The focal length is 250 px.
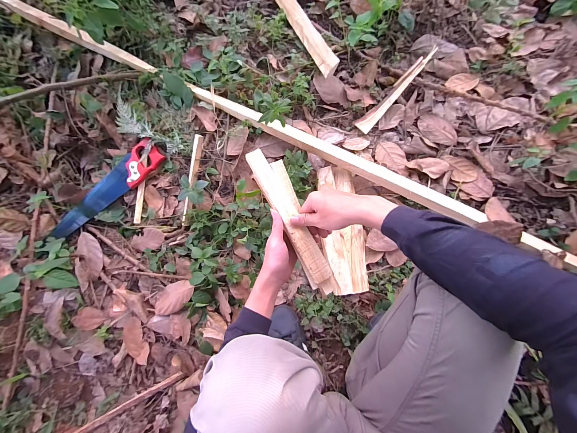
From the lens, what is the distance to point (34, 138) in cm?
81.1

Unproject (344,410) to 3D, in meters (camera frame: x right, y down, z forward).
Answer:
(0.101, 0.350, 0.454)

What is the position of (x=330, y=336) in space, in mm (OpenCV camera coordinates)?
(110, 313, 658)

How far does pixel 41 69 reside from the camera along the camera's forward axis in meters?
0.847

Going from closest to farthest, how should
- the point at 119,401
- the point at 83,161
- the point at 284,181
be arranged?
the point at 284,181 → the point at 119,401 → the point at 83,161

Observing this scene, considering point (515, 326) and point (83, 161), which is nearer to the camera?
point (515, 326)

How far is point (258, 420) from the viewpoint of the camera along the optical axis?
7.91 inches

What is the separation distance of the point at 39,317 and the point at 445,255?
948 mm

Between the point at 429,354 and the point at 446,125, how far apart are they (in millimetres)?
655

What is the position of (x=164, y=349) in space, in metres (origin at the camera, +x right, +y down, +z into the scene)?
(-0.333, 0.357, 0.674)

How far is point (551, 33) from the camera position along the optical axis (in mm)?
736

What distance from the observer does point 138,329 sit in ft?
2.221

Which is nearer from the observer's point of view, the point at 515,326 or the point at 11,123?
the point at 515,326

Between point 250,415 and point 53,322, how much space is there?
75.9cm

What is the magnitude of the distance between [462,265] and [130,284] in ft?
2.545

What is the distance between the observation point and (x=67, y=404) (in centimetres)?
67.3

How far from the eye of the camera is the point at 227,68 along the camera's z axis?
0.732 m

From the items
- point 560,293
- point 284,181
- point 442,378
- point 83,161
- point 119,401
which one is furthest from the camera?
point 83,161

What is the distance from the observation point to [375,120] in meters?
0.751

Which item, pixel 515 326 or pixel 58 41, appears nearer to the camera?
pixel 515 326

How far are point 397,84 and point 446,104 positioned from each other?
0.512 ft

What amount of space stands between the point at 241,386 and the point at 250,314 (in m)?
0.221

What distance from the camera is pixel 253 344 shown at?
0.262 m
